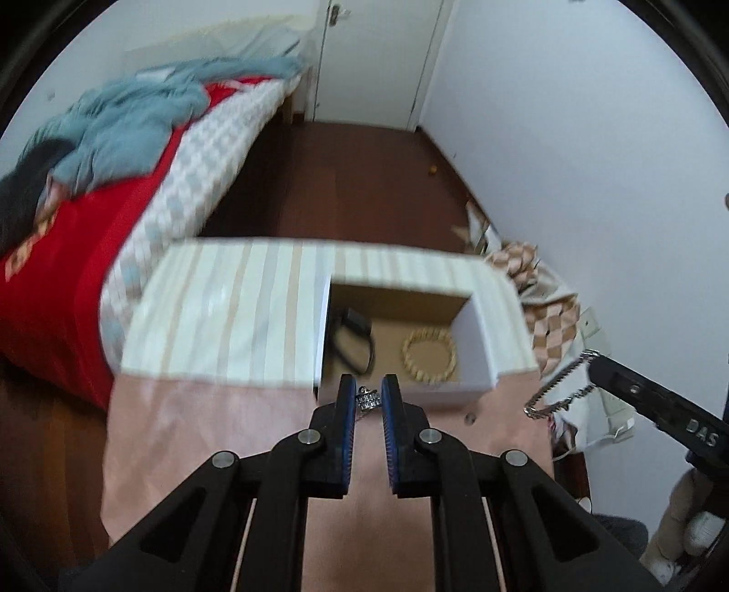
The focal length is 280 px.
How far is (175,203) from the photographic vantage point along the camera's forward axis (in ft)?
1.35

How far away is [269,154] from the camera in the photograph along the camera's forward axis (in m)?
1.43

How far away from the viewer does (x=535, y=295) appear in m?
0.76

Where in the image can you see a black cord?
(353, 339)

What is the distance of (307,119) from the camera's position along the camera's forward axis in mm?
1854

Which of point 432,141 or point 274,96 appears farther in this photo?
point 432,141

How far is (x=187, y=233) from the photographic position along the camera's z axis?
42.9 cm

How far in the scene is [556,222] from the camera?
2.698 ft

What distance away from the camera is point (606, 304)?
62.1 centimetres

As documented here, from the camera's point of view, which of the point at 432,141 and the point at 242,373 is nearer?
the point at 242,373

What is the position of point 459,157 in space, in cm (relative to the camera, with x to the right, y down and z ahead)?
(57.5, -94.2, 148.6)

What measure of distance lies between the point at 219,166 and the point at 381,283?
1.713 ft

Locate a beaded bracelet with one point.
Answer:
(428, 356)

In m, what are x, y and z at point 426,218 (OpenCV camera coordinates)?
(0.290, -0.442, 1.286)

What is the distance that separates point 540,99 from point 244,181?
4.726 feet

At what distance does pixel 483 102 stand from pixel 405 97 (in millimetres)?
921

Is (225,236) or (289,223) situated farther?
(289,223)

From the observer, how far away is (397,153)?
1.68 meters

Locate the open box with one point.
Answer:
(474, 378)

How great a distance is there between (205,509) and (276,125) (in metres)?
2.32
